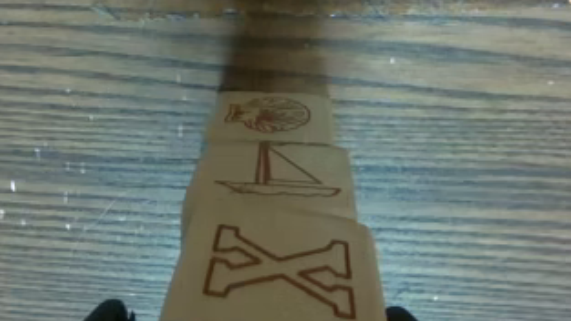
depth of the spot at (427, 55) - 5.9 in
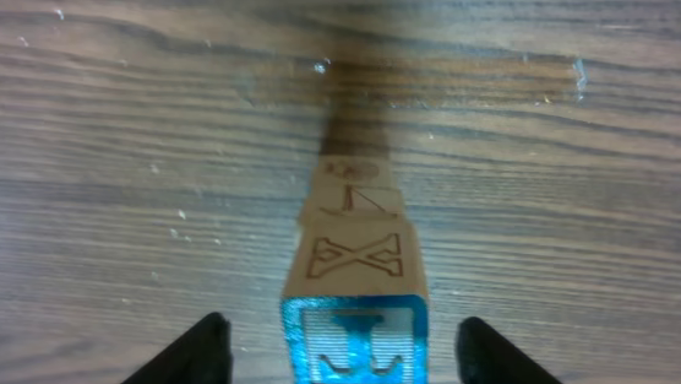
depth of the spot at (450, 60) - 5.6 in
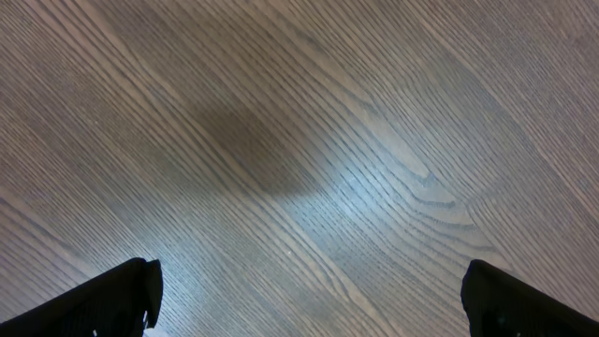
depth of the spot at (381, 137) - 10.8 in
